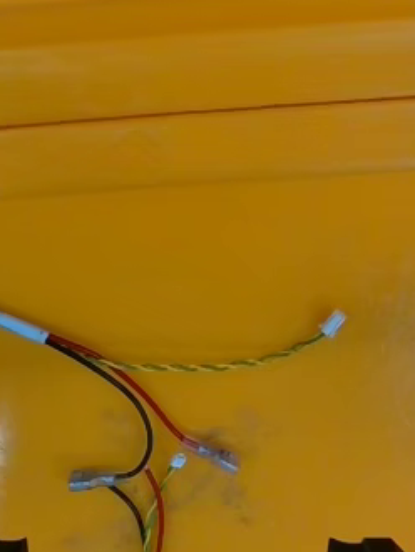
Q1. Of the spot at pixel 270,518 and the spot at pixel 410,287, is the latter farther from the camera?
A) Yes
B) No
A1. B)

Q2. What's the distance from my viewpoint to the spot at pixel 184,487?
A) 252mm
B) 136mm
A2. A)

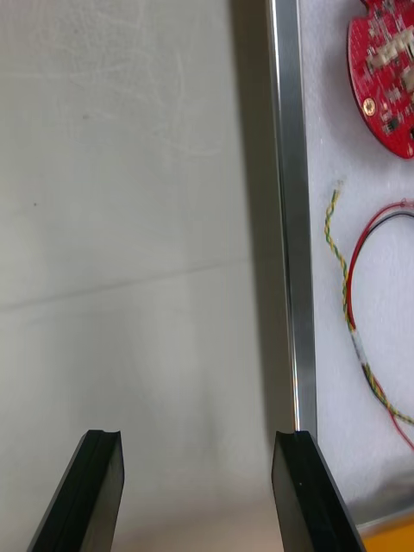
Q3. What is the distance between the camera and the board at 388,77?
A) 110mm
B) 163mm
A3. B)

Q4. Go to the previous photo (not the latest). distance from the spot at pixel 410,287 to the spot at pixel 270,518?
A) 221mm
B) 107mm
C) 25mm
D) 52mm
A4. B)

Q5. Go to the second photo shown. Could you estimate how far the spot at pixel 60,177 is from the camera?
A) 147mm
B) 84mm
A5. A)

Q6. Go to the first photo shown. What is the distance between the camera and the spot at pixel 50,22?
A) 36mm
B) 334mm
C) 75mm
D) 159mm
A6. D)

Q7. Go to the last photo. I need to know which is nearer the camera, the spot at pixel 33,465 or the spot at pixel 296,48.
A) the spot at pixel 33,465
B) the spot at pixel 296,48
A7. B)

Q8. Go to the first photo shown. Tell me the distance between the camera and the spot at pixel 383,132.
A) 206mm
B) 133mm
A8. B)

